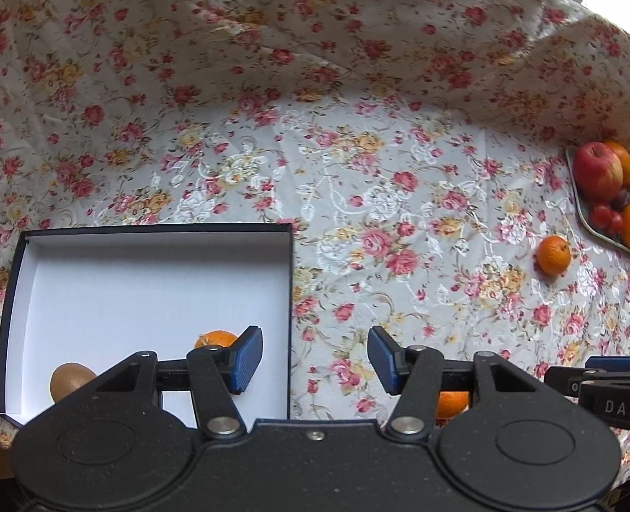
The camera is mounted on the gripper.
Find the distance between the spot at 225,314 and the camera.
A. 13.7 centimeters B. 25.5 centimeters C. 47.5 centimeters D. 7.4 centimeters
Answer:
B.
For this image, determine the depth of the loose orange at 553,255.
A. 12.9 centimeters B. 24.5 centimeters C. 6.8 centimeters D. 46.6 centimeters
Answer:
B.
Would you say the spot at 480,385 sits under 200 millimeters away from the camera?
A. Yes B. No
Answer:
A.
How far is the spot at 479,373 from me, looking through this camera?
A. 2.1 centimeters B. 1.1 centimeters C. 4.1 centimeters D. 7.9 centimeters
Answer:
D.
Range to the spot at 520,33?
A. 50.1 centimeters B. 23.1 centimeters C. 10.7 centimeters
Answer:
B.
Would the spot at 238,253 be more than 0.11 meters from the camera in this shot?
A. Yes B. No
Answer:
A.
